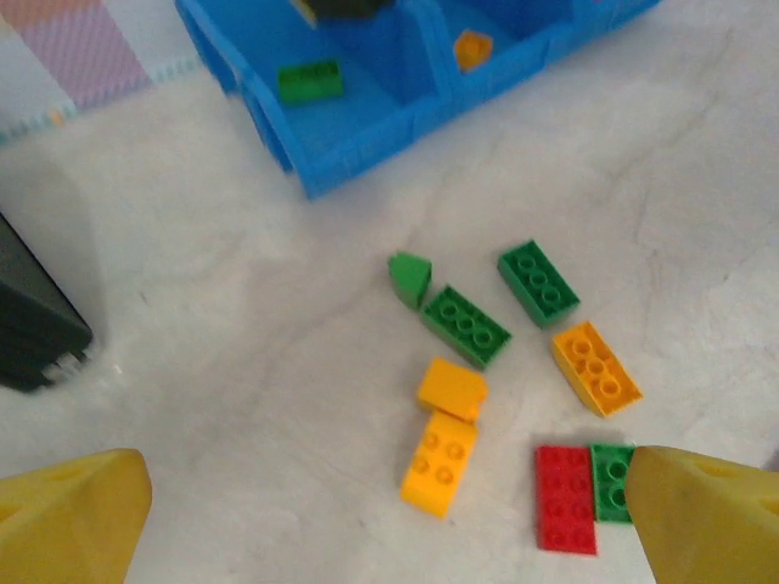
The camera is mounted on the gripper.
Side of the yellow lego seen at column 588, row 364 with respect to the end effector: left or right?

right

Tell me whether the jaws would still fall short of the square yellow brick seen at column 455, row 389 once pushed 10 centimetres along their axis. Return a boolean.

True

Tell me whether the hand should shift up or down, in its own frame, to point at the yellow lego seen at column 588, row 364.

down

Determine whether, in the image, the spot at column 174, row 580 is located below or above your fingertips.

Below

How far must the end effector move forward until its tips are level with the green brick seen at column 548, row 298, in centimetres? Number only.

25.8

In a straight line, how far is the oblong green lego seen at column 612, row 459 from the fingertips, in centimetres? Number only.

26.9

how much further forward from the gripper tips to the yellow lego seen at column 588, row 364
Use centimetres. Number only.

20.9

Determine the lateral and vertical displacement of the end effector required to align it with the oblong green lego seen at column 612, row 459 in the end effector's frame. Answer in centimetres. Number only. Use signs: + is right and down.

14.8, 15.8

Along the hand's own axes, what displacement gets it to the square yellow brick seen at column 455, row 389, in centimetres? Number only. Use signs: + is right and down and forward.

5.0, 12.9, 19.6

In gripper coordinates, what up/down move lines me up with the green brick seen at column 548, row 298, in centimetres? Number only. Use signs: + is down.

9.1

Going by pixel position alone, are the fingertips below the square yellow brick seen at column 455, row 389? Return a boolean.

True

